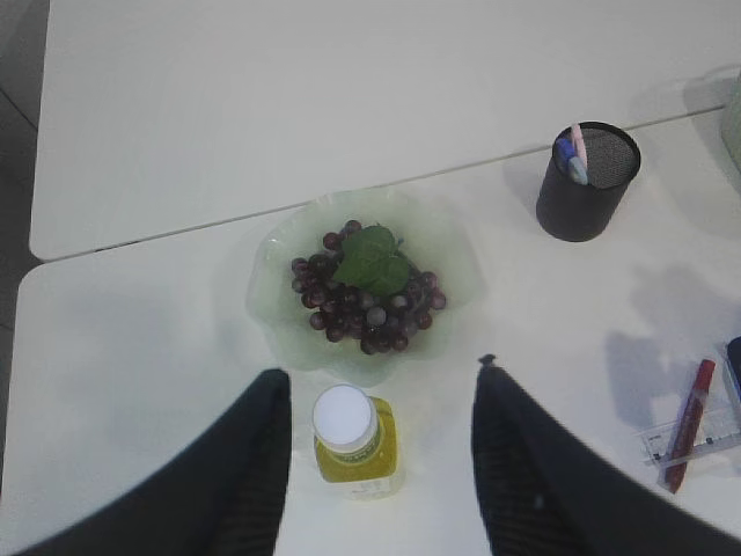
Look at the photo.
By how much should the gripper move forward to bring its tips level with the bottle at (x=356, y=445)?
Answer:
188 millimetres
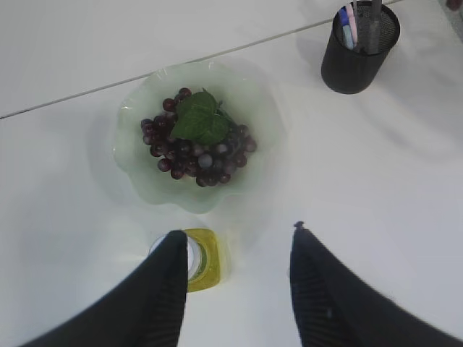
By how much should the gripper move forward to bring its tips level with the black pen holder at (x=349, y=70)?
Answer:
397 millimetres
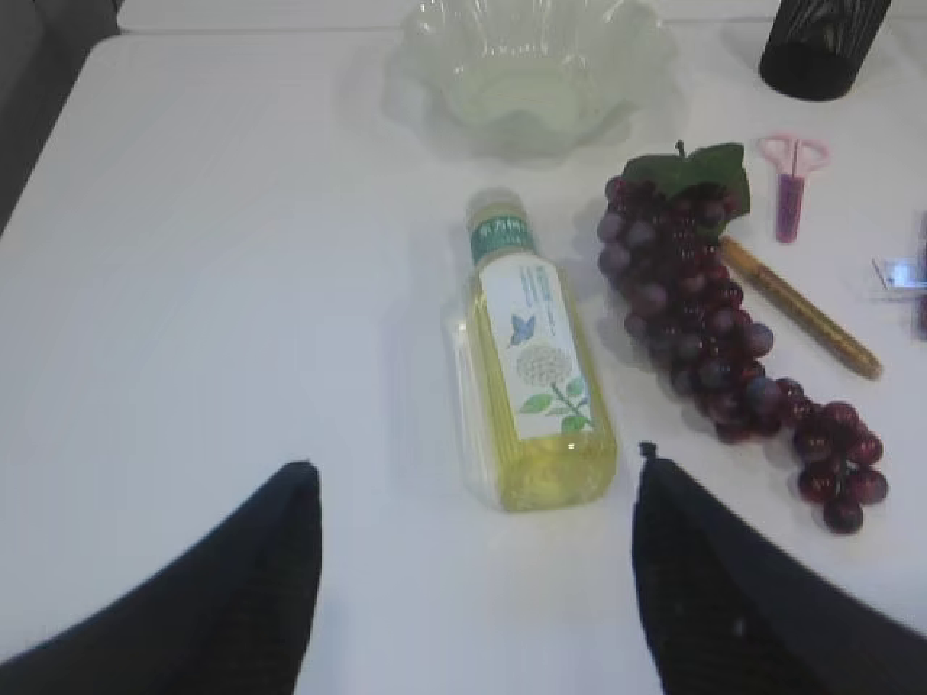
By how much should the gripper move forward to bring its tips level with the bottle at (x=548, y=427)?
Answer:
200 millimetres
